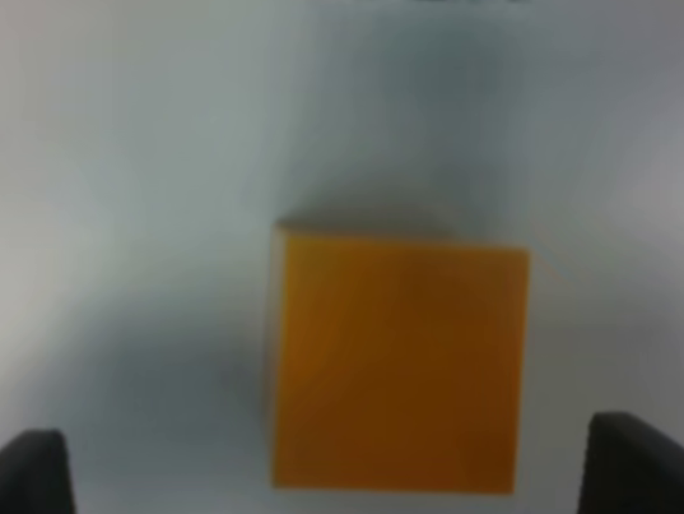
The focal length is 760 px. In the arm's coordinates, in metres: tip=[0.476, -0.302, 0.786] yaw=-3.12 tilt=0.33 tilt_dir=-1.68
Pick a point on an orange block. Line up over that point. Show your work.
Orange block: pixel (396, 343)
Going straight down, the gripper lands at: (317, 466)
Error right in the image ≈ 0.011 m
Error up in the image ≈ 0.020 m
Image right, in the arm's axes = (cos(yaw), sin(yaw)) = (cos(-3.12), sin(-3.12)) = (-1.000, -0.022)
Image up, in the arm's axes = (-sin(yaw), cos(yaw)) = (0.022, -1.000)
Move = error right × image right + error up × image up = 0.011 × (-1.000, -0.022) + 0.020 × (0.022, -1.000) = (-0.011, -0.020) m
Target = tip + move = (0.476, -0.302) + (-0.011, -0.020) = (0.465, -0.322) m
Distance to move = √((-0.011)² + (-0.020)²) = 0.023 m
Lined up to begin with (within 0.02 m)? 0.023 ≥ 0.02, so no
